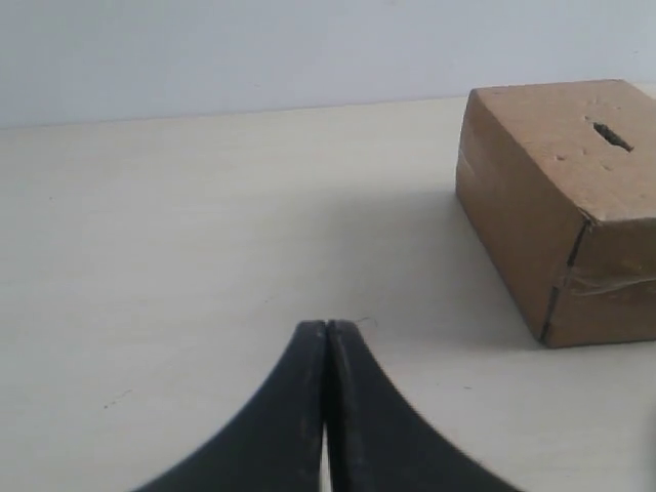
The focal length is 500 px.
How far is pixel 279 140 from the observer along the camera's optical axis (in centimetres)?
59.5

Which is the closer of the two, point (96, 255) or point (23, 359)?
point (23, 359)

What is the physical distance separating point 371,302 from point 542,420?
0.133m

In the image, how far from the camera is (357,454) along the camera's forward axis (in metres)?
0.066

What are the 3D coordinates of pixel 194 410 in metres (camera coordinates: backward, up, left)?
(-0.305, -0.112, 0.079)

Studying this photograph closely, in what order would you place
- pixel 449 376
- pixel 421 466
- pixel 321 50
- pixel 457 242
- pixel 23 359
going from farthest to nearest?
pixel 321 50 > pixel 457 242 > pixel 23 359 > pixel 449 376 > pixel 421 466

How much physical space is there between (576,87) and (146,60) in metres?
0.475

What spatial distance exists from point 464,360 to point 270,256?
17.6cm

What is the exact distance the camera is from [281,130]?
61.8cm

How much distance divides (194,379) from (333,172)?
273 millimetres

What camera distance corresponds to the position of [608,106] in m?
0.386

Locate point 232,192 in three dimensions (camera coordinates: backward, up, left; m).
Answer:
(-0.505, 0.031, 0.094)

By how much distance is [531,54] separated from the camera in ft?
2.174

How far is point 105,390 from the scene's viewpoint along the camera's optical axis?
31.9cm

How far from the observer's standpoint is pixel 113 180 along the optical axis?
53.3 centimetres

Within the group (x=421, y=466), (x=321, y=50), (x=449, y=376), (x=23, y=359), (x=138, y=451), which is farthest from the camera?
(x=321, y=50)

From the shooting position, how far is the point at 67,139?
615 mm

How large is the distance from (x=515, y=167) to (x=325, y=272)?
0.526ft

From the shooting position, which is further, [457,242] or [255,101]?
[255,101]

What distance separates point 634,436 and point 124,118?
625 mm

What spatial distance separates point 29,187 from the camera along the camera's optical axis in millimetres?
527

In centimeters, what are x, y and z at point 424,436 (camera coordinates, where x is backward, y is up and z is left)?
(-7.2, -3.0, -1.4)
